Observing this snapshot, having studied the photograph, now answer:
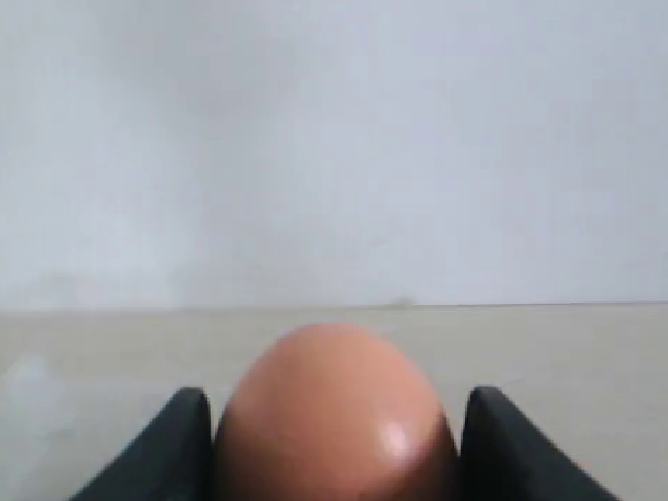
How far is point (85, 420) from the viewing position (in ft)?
1.687

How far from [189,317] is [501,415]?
56.5 centimetres

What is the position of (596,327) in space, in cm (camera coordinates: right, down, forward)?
(20.0, 5.8, 52.8)

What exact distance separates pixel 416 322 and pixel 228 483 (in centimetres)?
48.1

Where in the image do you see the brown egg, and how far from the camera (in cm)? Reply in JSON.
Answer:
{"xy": [336, 493], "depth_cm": 9.3}

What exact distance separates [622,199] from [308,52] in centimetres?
24.0

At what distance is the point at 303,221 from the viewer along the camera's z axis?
553 millimetres

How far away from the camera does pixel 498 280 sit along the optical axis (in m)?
0.549

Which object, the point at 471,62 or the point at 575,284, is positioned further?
the point at 575,284

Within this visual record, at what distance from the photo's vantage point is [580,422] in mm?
455

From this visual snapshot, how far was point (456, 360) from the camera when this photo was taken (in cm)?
52.7

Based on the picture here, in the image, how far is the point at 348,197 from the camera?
0.531 meters

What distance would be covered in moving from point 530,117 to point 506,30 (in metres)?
0.062

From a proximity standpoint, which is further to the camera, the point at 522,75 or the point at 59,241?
the point at 59,241

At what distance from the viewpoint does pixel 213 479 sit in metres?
0.113

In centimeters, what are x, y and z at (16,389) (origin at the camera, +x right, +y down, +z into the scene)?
(-23.4, 10.2, 51.8)

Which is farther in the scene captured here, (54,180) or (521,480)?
(54,180)

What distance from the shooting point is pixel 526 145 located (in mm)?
476
